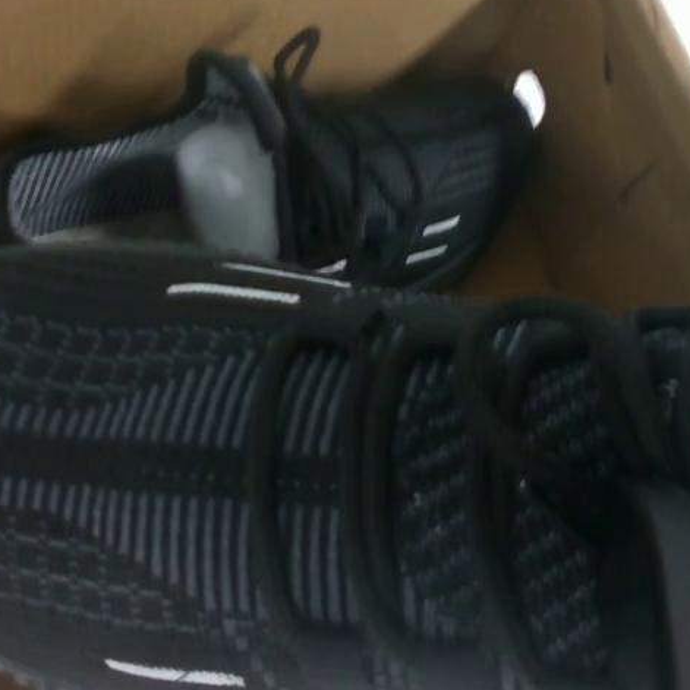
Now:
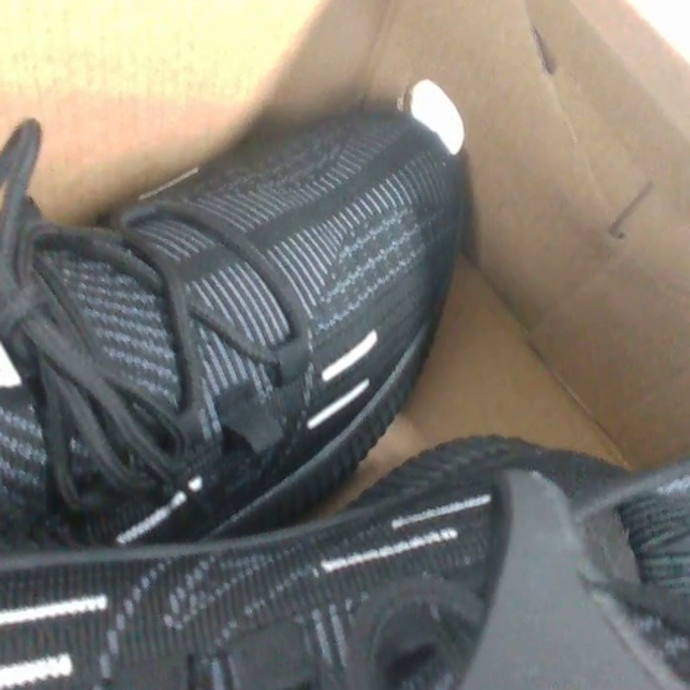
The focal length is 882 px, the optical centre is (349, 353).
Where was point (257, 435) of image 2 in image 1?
[384, 248]
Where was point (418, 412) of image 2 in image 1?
[467, 287]
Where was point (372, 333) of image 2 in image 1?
[457, 216]
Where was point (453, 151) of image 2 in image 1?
[533, 125]
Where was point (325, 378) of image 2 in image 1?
[424, 233]
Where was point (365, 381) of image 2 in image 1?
[445, 245]
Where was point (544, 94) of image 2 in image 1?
[601, 96]
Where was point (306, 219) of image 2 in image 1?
[437, 137]
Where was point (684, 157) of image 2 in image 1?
[673, 151]
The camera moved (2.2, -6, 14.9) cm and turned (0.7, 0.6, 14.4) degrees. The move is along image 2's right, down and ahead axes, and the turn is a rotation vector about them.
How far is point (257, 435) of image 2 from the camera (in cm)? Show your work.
Same point in image 1: (384, 248)
Lens distortion: small
Corrected for the turn = (384, 248) rotated by (-0.7, -0.6, -14.4) degrees = (349, 255)
Disparity in y = 255 - 435 = -180 px
Pixels from centre = 255 - 353 = -98 px
Depth = (focal length * move down - pixels from centre * move ahead) / disparity = (882 * (-6) - (-98) * 14.9) / (-180) = (-5292 - (-1460.2)) / (-180) = -3831.8 / (-180) = 21.3 cm
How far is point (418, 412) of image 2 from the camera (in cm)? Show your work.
Same point in image 1: (467, 287)
Lens distortion: small
Corrected for the turn = (467, 287) rotated by (-0.7, -0.6, -14.4) degrees = (439, 272)
Disparity in y = 272 - 412 = -140 px
Pixels from centre = 272 - 353 = -81 px
Depth = (focal length * move down - pixels from centre * move ahead) / disparity = (882 * (-6) - (-81) * 14.9) / (-140) = (-5292 - (-1206.9)) / (-140) = -4085.1 / (-140) = 29.2 cm
